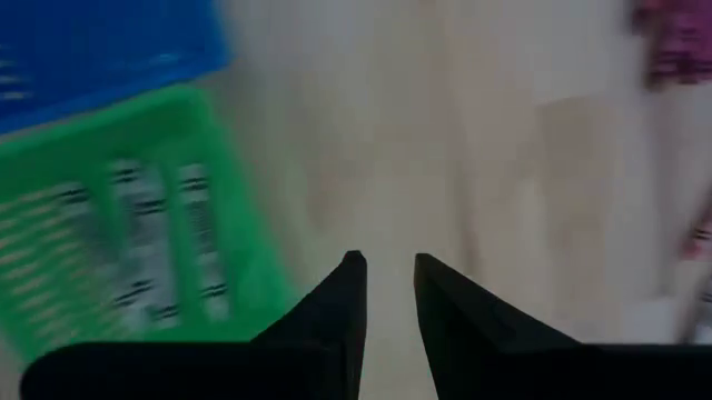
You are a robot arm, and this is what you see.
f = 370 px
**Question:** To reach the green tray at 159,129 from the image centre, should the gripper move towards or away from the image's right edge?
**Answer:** away from

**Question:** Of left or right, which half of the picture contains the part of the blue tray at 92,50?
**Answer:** left

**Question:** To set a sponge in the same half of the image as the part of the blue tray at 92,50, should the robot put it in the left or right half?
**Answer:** left

